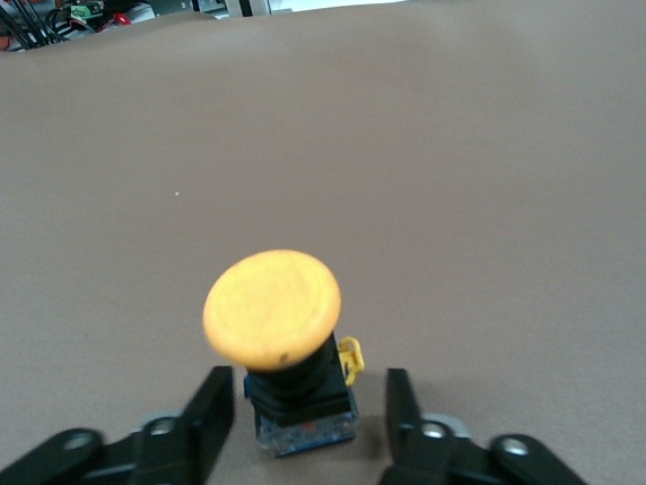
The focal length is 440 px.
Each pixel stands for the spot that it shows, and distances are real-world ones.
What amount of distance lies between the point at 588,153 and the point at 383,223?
13.4 centimetres

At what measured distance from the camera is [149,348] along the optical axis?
0.675ft

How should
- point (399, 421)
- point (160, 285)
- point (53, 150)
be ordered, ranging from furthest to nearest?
1. point (53, 150)
2. point (160, 285)
3. point (399, 421)

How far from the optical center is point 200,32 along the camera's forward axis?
0.471 meters

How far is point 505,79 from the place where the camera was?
1.063 ft

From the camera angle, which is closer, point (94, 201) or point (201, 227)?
point (201, 227)

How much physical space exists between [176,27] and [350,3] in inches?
7.72

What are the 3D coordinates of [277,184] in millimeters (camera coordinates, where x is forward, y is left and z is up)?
(276, 28, 36)

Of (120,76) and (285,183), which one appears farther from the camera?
(120,76)

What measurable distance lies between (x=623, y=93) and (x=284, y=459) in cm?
31.5

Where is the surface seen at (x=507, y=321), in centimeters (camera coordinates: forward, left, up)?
(18.8, -8.1, -3.5)

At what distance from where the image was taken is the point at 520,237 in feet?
0.719

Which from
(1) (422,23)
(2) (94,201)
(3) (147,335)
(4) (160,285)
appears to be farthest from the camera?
(1) (422,23)

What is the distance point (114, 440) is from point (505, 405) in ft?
0.509

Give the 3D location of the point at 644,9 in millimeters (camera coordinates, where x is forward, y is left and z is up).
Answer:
(371, -281, 203)

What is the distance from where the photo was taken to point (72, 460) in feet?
0.336

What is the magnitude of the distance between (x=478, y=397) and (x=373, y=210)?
11.6 cm

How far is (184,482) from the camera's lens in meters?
0.088

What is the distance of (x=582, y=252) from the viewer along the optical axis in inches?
8.15

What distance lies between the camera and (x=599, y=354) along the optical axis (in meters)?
0.172

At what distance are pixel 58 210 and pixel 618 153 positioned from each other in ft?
1.154

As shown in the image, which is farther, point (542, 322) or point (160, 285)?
point (160, 285)

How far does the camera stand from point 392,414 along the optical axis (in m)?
0.143
